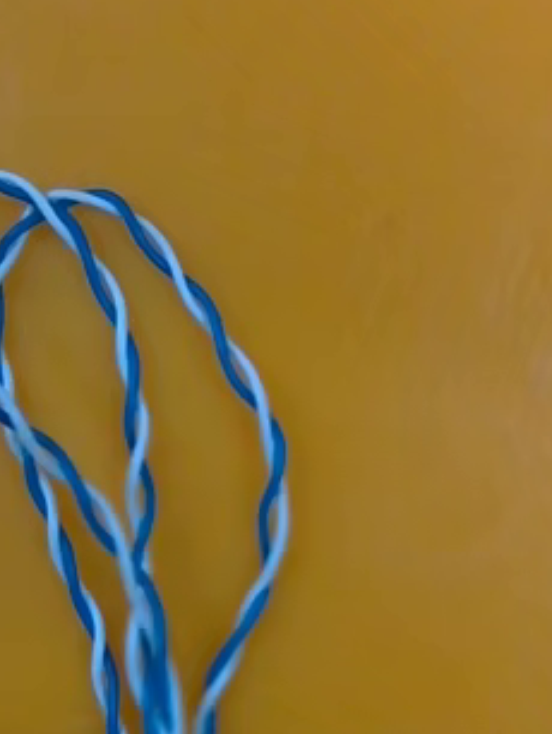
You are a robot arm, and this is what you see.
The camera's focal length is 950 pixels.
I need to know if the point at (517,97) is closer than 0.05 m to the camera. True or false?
False.

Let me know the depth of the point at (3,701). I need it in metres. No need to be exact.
About 0.10 m.

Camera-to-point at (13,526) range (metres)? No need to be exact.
0.11 m, roughly.

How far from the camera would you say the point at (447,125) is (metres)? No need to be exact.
0.11 m from the camera.

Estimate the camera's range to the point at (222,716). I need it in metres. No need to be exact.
About 0.10 m from the camera.

